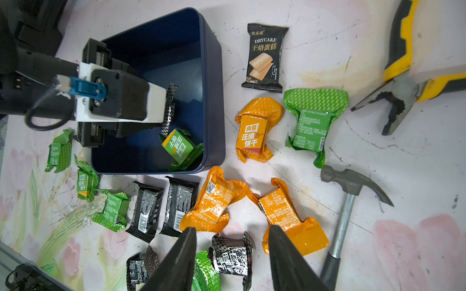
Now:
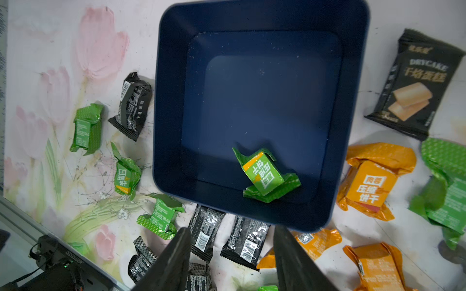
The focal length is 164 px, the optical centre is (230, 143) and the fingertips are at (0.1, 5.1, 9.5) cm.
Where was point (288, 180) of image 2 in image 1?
[198, 147]
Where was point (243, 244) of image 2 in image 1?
[175, 216]
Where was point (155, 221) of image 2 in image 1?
[107, 215]
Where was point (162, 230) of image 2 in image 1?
[112, 223]
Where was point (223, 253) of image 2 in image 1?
[162, 232]
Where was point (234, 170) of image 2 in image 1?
[164, 154]
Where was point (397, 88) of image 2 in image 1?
[251, 60]
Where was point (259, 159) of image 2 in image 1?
[173, 134]
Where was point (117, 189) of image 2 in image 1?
[79, 195]
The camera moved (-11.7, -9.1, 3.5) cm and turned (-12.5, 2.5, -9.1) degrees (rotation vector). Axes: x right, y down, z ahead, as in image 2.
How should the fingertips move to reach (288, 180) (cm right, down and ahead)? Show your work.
In image 1: (198, 147)
Lens distortion: small
Corrected for the turn = (198, 147) rotated by (12.5, -2.5, 9.1) degrees = (192, 105)
Parallax in x = 192 − 288 = -96 px
Pixels from centre = 192 − 230 = -38 px
Depth = (focal length × move right − pixels from centre × move ahead) / parallax = (164 × (-11.7) − (-38) × 3.5) / (-96) = (-1918.8 − (-133)) / (-96) = -1785.8 / (-96) = 18.6 cm
Right of the camera ≈ 6.6 cm
Down from the camera ≈ 3.9 cm
From the fingertips = (right, down, depth) − fingertips = (6.6, 3.9, 18.6) − (0.1, 5.1, 9.5) = (6.5, -1.2, 9.1) cm
Would closing now pinch that exact spot? no
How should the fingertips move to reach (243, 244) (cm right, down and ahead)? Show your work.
In image 1: (175, 216)
Lens distortion: small
Corrected for the turn = (175, 216) rotated by (12.5, -2.5, 9.1) degrees = (163, 168)
Parallax in x = 163 − 243 = -80 px
Pixels from centre = 163 − 230 = -67 px
Depth = (focal length × move right − pixels from centre × move ahead) / parallax = (164 × (-11.7) − (-67) × 3.5) / (-80) = (-1918.8 − (-234.5)) / (-80) = -1684.3 / (-80) = 21.1 cm
Right of the camera ≈ 1.7 cm
Down from the camera ≈ 12.2 cm
From the fingertips = (right, down, depth) − fingertips = (1.7, 12.2, 21.1) − (0.1, 5.1, 9.5) = (1.6, 7.1, 11.6) cm
Would closing now pinch that exact spot? no
